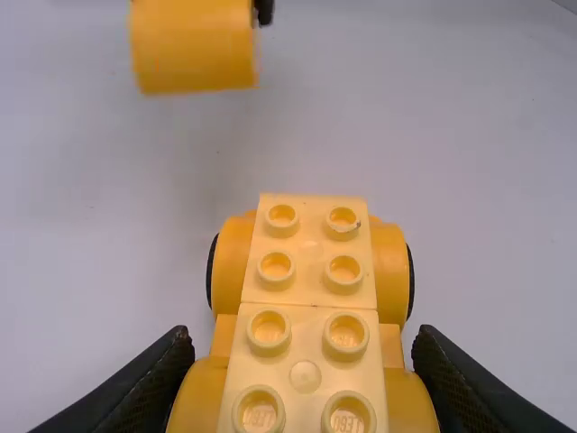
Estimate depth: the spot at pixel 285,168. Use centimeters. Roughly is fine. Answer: 17
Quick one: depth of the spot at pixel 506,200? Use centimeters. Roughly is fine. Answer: 16
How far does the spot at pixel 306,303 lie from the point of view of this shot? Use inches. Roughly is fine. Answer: 3
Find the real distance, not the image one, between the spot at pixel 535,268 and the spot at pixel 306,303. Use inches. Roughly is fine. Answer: 4
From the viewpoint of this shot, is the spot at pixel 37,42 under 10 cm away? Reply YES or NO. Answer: NO
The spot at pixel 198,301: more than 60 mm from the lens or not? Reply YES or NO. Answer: YES
